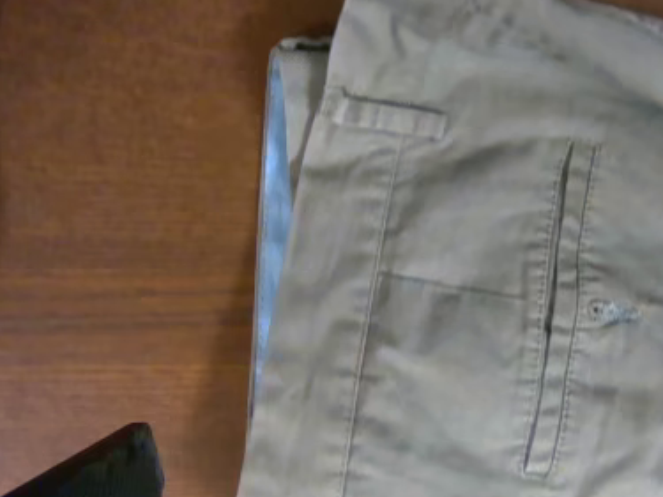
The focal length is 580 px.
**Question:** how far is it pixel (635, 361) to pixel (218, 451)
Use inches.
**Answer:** 7.1 in.

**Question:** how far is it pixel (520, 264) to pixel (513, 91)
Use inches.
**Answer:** 2.9 in.

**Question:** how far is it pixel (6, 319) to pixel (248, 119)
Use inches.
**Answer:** 4.5 in.

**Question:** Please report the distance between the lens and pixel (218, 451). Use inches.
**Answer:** 9.2 in.

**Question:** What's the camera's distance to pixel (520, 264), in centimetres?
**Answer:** 23.3 cm.

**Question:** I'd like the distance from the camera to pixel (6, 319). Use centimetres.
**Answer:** 22.7 cm.

